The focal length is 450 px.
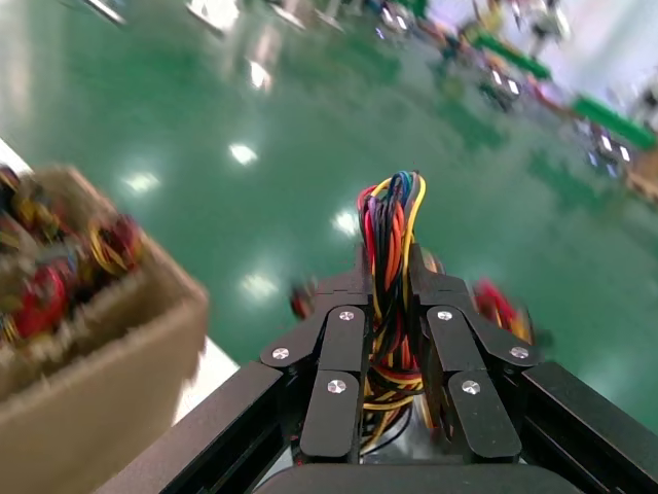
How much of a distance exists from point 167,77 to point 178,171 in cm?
103.6

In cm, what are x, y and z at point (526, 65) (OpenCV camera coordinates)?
(224.7, -206.2, 494.9)

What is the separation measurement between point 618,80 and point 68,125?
495.9cm

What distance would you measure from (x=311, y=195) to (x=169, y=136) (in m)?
0.807

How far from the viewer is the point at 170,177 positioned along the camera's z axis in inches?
85.46

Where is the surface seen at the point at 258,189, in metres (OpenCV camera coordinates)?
(-0.355, -0.290, 2.316)

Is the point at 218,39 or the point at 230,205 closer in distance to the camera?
the point at 230,205

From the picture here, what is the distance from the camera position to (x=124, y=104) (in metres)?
2.523

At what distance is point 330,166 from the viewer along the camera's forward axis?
271.2 cm

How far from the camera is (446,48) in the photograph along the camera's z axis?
212.66 inches

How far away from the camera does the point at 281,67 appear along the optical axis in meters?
3.664

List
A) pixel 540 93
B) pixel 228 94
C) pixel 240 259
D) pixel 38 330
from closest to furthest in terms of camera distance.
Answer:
pixel 38 330
pixel 240 259
pixel 228 94
pixel 540 93

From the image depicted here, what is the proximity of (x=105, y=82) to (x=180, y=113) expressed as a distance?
45.4cm

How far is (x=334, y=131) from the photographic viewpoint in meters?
3.076

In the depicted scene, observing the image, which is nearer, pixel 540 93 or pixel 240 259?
pixel 240 259

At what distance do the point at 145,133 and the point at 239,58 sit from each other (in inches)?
57.83

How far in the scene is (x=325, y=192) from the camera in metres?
2.480

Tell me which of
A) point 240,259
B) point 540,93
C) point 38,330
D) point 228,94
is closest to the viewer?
point 38,330

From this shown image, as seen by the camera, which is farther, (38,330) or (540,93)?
(540,93)

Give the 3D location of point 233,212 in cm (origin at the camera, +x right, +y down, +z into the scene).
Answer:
(-44.0, -16.0, 212.9)

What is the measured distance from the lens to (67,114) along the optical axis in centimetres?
227.4

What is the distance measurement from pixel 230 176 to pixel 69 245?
6.151 ft

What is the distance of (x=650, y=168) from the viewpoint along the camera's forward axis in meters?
3.733
